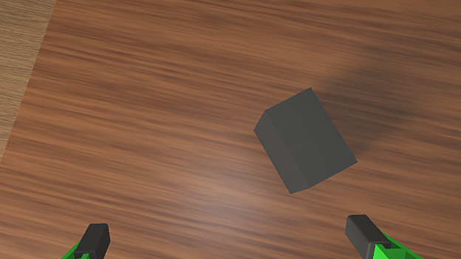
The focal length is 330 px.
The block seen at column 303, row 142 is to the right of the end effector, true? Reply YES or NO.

YES

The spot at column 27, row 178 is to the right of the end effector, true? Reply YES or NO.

NO

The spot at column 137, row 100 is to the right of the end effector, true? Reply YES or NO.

NO

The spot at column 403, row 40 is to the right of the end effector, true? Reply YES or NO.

YES

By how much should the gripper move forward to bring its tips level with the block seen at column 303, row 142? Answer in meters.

0.107 meters

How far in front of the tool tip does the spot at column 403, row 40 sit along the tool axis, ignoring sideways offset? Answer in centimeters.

21.0 centimeters

